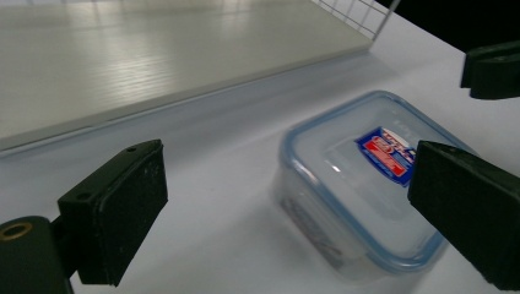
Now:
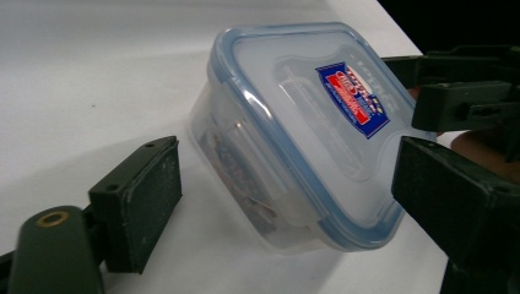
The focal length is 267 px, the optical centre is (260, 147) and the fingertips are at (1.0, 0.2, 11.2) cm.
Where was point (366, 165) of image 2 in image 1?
[402, 209]
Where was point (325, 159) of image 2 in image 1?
[365, 209]
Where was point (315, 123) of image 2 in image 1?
[356, 183]
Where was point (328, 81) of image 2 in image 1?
[365, 148]
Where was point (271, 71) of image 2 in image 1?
[319, 152]
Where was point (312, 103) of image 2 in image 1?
[352, 168]
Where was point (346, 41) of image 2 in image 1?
[383, 104]
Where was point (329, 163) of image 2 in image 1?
[369, 211]
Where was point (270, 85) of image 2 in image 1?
[319, 162]
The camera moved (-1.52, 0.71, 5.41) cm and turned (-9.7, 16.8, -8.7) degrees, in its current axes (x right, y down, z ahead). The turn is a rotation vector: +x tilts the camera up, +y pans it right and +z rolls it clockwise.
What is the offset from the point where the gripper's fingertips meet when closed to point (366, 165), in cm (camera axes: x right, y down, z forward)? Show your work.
In image 1: (402, 209)
Lens distortion: small
With the camera's turn undone = (402, 209) rotated by (9.7, -16.8, 8.7) degrees = (304, 172)
Parallax in x = 304 - 366 = -62 px
Pixels from centre = 304 - 260 = 44 px
Depth = (focal length * move right - pixels from centre * move ahead) / parallax = (267 * (-1.52) - 44 * 5.41) / (-62) = (-405.84 - 238.04) / (-62) = -643.88 / (-62) = 10.4 cm
Right of the camera = (x - centre x) * depth / focal length = (366 - 260) * 10.4 / 267 = 4.1 cm
Down from the camera = (y - centre y) * depth / focal length = (165 - 147) * 10.4 / 267 = 0.7 cm
Offset = (right, down, depth) - fingertips = (4.1, 0.7, 10.4) - (1.0, 0.2, 11.2) = (3.1, 0.5, -0.8) cm
If I closed now, would that point be between the fingertips? maybe
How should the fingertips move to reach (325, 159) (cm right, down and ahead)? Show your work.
In image 1: (365, 209)
Lens distortion: small
With the camera's turn undone = (365, 209) rotated by (9.7, -16.8, 8.7) degrees = (274, 168)
Parallax in x = 274 - 325 = -51 px
Pixels from centre = 274 - 260 = 14 px
Depth = (focal length * move right - pixels from centre * move ahead) / parallax = (267 * (-1.52) - 14 * 5.41) / (-51) = (-405.84 - 75.74) / (-51) = -481.58 / (-51) = 9.4 cm
Right of the camera = (x - centre x) * depth / focal length = (325 - 260) * 9.4 / 267 = 2.3 cm
Down from the camera = (y - centre y) * depth / focal length = (159 - 147) * 9.4 / 267 = 0.4 cm
Offset = (right, down, depth) - fingertips = (2.3, 0.4, 9.4) - (1.0, 0.2, 11.2) = (1.3, 0.2, -1.8) cm
If I closed now, would that point be between the fingertips? yes
